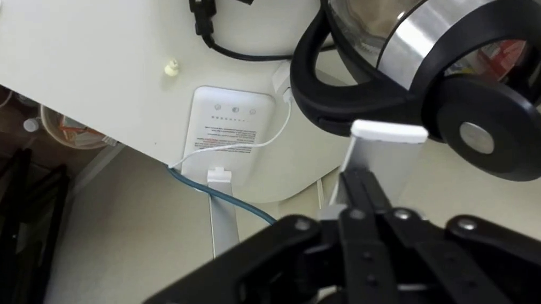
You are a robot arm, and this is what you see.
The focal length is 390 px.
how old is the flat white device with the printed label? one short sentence I can't tell its age from the photo.
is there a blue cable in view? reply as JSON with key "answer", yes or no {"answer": "yes"}
how far away is the spot at pixel <222, 212> from the camera in this shot 56.0 cm.
What distance separates the surface at <376, 208> from the camera? 13.4 cm.
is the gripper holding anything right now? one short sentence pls No, I don't see anything held in the gripper.
Looking at this photo, what's the depth of the surface at <263, 165>? 63.8 cm.
